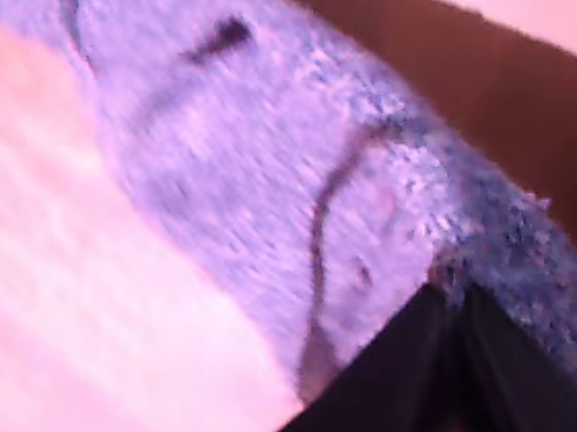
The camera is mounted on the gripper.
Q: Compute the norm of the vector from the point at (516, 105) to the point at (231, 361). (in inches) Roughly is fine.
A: ~4 inches
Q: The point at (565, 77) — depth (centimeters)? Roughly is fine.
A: Estimated at 23 centimeters.
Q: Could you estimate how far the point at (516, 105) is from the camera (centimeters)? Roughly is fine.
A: Roughly 24 centimeters.
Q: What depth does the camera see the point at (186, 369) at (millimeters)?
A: 268 millimeters or so.
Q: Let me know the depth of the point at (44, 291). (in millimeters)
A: Maybe 277 millimeters.
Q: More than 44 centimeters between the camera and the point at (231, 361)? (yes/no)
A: no
